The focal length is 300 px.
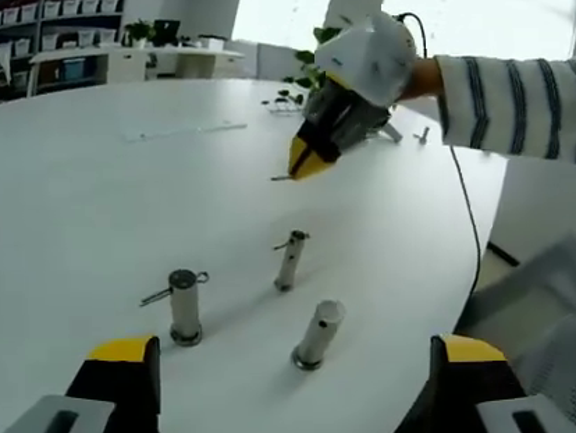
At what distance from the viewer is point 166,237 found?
0.298 meters

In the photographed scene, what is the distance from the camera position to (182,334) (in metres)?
0.200

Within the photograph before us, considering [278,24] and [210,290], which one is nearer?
[210,290]

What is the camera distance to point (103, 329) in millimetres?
189

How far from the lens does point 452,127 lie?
0.860ft

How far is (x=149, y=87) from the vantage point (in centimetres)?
86.1

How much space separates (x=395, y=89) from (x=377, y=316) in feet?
0.695

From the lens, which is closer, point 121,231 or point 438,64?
point 438,64

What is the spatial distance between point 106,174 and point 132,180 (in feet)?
0.160

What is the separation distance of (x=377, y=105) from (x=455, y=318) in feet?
0.812

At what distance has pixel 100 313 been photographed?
0.653 ft

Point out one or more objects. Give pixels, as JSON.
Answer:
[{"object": "sleeve", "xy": [548, 107]}]

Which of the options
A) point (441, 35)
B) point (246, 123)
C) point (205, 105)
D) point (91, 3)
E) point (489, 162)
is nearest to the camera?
point (246, 123)

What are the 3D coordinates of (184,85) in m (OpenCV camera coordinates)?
(-0.381, -0.478, 0.952)

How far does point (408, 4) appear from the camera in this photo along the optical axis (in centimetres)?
200.5

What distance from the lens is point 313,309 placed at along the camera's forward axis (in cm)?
26.4

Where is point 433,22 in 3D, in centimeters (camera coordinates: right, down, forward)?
(127.3, -168.3, 192.0)

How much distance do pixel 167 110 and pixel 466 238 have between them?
0.727 m
